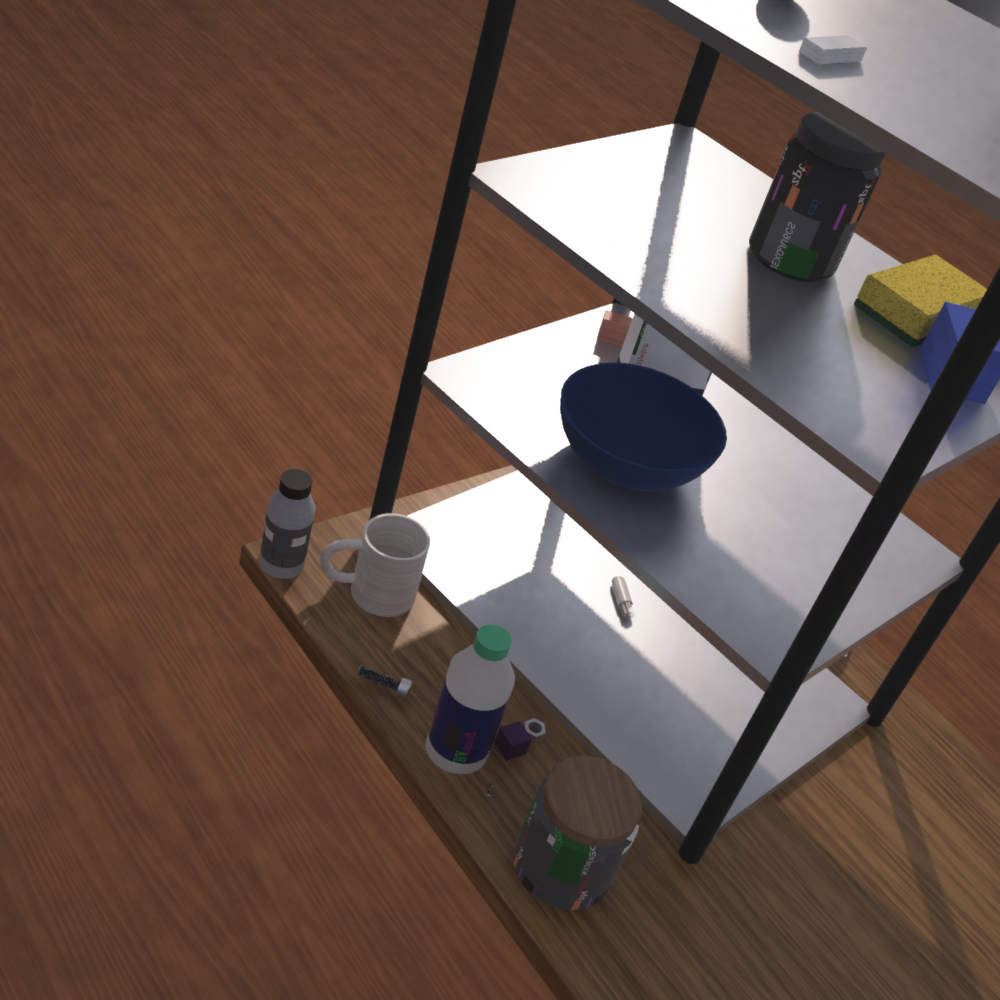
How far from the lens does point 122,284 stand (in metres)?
2.922

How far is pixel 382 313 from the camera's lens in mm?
3075

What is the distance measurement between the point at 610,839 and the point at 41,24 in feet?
11.381

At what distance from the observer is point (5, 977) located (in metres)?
1.716

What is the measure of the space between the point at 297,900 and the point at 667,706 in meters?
0.845

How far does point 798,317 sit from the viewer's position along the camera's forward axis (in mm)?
1057

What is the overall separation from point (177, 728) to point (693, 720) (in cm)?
105.8

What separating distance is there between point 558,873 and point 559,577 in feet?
1.278

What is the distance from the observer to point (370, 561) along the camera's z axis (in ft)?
4.164

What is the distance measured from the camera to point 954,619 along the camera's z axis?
2722 millimetres

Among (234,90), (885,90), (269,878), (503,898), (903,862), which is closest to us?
(885,90)

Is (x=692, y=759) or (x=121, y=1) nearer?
(x=692, y=759)

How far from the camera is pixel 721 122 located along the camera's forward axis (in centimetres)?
439.8

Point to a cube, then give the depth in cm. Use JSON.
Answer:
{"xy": [512, 740], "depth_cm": 119.8}

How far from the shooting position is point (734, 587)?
3.665 ft

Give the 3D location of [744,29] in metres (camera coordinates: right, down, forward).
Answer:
(0.167, -0.321, 0.905)

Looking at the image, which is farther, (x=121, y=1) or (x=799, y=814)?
(x=121, y=1)

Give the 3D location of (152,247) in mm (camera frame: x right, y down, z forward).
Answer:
(-801, -582, 3058)
